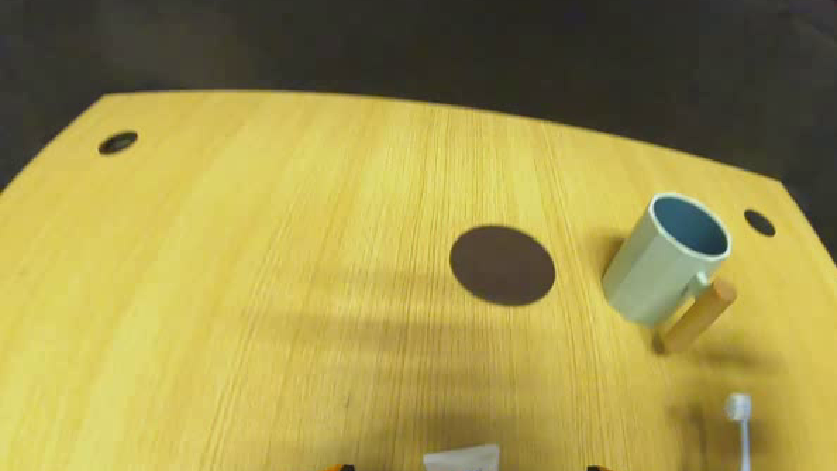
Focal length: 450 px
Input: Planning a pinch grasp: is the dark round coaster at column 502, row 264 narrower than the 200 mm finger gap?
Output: Yes
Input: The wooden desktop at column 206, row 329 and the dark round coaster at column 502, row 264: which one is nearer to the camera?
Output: wooden desktop
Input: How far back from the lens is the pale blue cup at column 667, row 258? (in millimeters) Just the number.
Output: 336
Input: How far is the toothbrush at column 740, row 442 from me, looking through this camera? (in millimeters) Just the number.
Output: 346
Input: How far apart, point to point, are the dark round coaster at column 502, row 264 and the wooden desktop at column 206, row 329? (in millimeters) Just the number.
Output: 276
